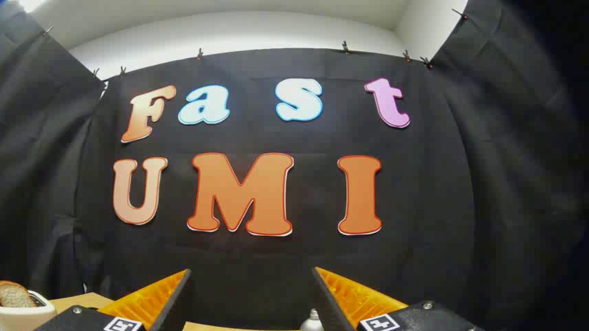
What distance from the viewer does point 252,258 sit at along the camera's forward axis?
0.701 meters

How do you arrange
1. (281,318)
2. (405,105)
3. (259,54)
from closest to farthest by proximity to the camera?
(281,318) → (405,105) → (259,54)

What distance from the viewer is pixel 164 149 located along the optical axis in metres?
0.877

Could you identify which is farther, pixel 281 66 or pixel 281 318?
pixel 281 66

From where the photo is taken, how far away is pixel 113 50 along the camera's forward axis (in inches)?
53.50

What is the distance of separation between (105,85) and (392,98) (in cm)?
186.1

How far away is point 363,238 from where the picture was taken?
0.736 meters

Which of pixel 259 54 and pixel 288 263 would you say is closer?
pixel 288 263

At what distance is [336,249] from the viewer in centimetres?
71.8

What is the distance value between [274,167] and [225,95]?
0.486m

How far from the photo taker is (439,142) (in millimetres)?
892

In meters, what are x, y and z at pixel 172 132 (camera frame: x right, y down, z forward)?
(-0.543, -0.180, 0.912)

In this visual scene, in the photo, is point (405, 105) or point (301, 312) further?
point (405, 105)

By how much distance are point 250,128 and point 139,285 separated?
3.060ft

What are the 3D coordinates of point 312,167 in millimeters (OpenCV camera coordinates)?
(65, 10, 828)

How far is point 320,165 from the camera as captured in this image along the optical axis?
32.77 inches

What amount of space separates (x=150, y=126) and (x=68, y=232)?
78.8 centimetres

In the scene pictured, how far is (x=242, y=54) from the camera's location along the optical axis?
1.117m

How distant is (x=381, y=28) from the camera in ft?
5.607

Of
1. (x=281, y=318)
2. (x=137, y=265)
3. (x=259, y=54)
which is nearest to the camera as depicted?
(x=281, y=318)

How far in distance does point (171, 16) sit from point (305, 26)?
4.599 ft

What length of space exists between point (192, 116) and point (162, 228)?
1.919 feet

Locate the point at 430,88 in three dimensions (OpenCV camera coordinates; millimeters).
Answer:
(778, -493, 1032)
